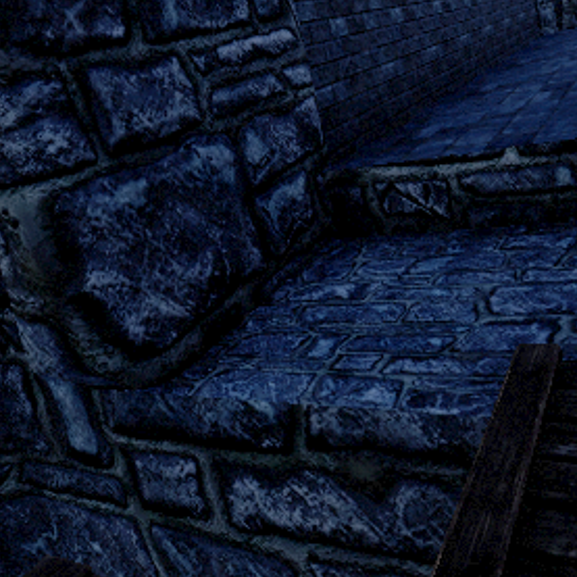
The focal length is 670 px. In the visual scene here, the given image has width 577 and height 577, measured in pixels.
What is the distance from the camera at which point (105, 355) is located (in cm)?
279

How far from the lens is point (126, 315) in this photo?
9.29ft

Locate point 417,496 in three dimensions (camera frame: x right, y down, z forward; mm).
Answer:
(467, 737, 2575)

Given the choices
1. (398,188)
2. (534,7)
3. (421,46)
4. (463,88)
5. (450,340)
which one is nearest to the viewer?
(450,340)

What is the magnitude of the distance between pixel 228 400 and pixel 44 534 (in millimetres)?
1843

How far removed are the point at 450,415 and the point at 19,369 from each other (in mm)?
2233

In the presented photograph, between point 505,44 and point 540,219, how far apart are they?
267 inches

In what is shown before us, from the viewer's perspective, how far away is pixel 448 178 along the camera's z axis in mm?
3968

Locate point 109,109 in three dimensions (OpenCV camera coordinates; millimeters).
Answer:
(-763, -770, 2733)

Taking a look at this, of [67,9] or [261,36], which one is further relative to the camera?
[261,36]

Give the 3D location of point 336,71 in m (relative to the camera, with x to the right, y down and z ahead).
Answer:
(0.35, -1.59, 4.69)

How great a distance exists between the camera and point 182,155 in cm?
314

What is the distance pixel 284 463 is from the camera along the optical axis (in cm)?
283

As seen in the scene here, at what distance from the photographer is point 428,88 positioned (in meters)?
6.43

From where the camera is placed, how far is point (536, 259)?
3.39 m

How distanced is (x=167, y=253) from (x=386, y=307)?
109 cm

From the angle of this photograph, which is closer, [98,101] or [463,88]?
[98,101]

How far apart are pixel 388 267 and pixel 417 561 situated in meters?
1.57

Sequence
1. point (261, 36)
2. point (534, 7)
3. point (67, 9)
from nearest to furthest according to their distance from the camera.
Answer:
1. point (67, 9)
2. point (261, 36)
3. point (534, 7)

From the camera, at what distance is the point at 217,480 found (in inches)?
121

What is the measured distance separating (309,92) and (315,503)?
2.57 meters

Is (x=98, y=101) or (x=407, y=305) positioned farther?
(x=407, y=305)

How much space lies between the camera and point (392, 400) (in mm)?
2526
